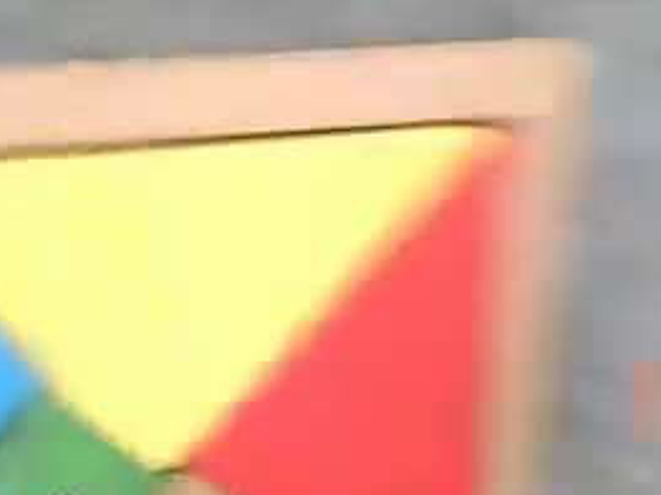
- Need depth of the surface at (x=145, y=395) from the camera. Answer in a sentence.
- From the look of it, the surface at (x=145, y=395) is 16.8cm from the camera.
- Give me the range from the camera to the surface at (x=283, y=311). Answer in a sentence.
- The distance between the lens and the surface at (x=283, y=311) is 17.1cm.
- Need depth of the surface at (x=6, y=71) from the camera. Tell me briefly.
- The surface at (x=6, y=71) appears at a camera distance of 15.2cm.
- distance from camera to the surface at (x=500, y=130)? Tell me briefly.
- The surface at (x=500, y=130) appears at a camera distance of 17.5cm.
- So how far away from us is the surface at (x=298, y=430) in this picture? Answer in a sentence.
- From the viewpoint of this photo, the surface at (x=298, y=430) is 17.6cm away.
